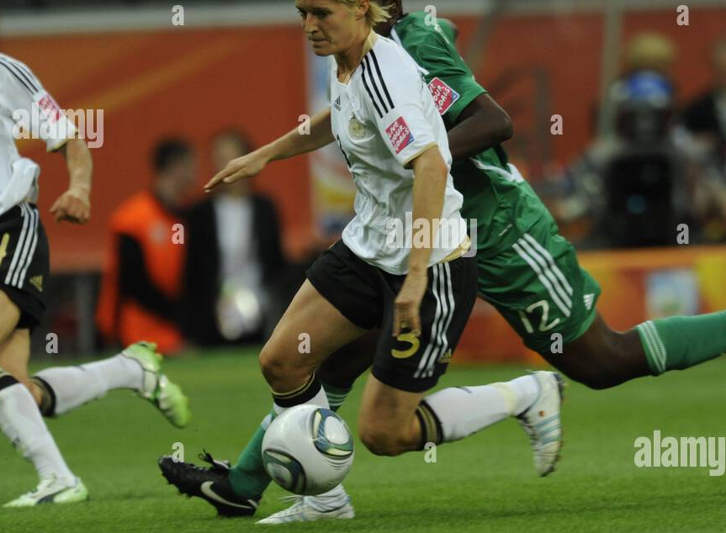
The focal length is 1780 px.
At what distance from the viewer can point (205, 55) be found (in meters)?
16.8

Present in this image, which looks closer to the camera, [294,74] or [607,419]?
[607,419]

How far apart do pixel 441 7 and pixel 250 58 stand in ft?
6.32

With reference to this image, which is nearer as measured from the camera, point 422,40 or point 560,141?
point 422,40

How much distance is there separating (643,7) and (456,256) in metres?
9.72

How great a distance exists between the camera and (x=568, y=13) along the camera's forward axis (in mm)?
15165

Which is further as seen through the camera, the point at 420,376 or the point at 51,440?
the point at 51,440

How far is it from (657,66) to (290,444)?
8.74m

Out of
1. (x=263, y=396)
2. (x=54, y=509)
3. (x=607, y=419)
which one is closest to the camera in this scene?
(x=54, y=509)

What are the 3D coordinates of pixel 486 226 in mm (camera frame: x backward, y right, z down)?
(-6769, 471, -152)

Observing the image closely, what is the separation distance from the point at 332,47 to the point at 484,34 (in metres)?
9.33

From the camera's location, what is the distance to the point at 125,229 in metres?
14.5

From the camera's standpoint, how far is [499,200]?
22.3 ft

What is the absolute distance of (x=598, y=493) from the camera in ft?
23.5

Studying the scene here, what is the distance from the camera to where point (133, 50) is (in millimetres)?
16729

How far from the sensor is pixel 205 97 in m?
16.6

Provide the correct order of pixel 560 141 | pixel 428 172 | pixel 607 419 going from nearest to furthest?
pixel 428 172 < pixel 607 419 < pixel 560 141

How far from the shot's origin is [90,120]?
53.8ft

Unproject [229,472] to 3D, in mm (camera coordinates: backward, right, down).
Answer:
(-6881, -515, 795)

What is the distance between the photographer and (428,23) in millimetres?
6679

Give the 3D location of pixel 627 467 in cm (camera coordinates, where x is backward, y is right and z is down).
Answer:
(-796, 119, 90)

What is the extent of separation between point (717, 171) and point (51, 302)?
6.03 metres

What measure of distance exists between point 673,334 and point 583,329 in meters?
0.46
